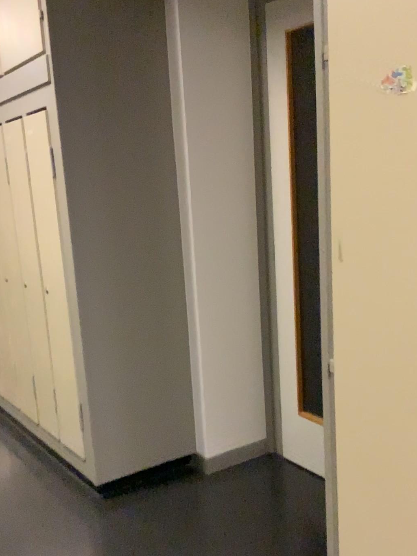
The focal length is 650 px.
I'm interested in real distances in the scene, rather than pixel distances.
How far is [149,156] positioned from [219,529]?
165 cm

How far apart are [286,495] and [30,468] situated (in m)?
1.37

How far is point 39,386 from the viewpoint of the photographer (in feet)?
11.3

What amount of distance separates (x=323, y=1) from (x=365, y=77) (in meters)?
0.21

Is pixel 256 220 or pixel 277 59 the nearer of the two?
pixel 277 59

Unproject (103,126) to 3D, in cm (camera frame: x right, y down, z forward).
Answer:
(-45, -64, 282)

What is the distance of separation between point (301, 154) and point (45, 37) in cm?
117

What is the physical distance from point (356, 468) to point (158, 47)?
2.14 m

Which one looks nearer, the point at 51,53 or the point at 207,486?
the point at 51,53

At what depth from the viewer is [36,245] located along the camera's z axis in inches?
125

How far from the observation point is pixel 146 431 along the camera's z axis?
3.10 metres

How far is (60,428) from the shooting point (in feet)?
10.8

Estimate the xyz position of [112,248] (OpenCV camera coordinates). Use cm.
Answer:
(-42, -13, 289)

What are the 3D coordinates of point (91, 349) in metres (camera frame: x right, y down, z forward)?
(-0.52, 0.31, 2.87)

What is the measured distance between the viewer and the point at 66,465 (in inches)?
132

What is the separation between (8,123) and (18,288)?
2.80ft

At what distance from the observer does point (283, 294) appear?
3143 mm

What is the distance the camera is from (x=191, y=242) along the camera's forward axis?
3058 mm

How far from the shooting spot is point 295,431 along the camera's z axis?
3.14 metres

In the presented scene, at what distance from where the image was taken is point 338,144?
1425mm
